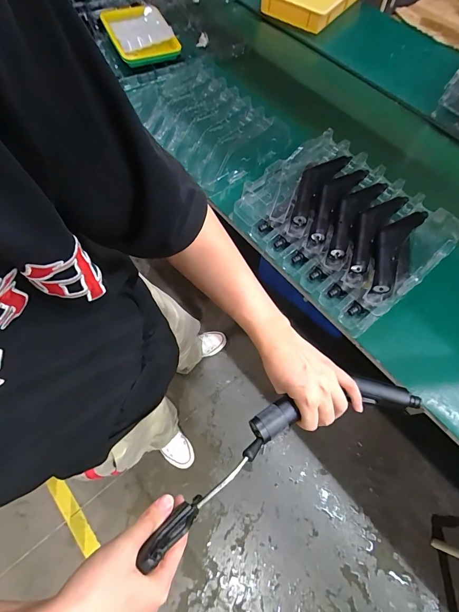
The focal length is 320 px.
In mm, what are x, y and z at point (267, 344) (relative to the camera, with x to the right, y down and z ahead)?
(46, 47, 387)

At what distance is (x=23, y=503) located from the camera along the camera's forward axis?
3.623 feet

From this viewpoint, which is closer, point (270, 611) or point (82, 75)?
point (82, 75)

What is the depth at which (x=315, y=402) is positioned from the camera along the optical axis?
375mm

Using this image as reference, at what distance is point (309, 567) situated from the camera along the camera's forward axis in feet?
3.371

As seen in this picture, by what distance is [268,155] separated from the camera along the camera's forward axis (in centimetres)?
79.1

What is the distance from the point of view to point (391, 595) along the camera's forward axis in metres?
0.995

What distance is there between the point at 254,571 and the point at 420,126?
4.631 feet

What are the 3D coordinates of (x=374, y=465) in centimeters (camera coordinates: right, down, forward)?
(51.5, 56.8, 114.2)

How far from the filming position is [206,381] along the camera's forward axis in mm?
1281

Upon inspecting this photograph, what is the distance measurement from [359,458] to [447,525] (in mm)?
331

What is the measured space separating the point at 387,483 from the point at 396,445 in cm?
13.2

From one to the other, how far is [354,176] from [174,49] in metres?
0.615

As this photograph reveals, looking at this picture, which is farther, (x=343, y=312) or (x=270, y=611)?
(x=270, y=611)

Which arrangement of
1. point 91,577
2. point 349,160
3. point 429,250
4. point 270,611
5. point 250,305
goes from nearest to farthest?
1. point 91,577
2. point 250,305
3. point 429,250
4. point 349,160
5. point 270,611

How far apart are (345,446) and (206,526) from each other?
554 millimetres

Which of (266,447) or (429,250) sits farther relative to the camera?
(266,447)

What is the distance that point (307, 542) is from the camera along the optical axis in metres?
1.060

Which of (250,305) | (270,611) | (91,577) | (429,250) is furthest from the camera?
(270,611)

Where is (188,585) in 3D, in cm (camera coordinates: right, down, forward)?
(-12.7, 86.8, 99.8)

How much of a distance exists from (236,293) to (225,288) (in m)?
0.013

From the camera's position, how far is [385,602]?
0.987 metres

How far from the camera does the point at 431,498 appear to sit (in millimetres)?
1102
